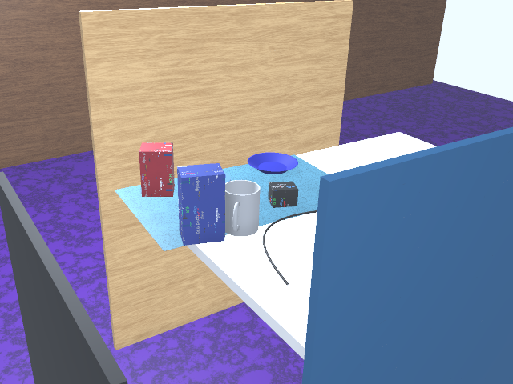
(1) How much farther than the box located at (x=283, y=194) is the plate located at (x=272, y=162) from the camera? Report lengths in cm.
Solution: The plate located at (x=272, y=162) sits 28 cm further back.
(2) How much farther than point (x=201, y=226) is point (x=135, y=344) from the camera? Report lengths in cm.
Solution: Point (x=135, y=344) sits 87 cm further back.
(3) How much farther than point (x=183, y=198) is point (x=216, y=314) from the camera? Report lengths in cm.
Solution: Point (x=216, y=314) sits 109 cm further back.
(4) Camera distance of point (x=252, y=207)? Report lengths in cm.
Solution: About 122 cm.
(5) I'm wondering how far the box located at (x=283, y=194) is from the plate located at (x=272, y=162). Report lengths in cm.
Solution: It comes to 30 cm.
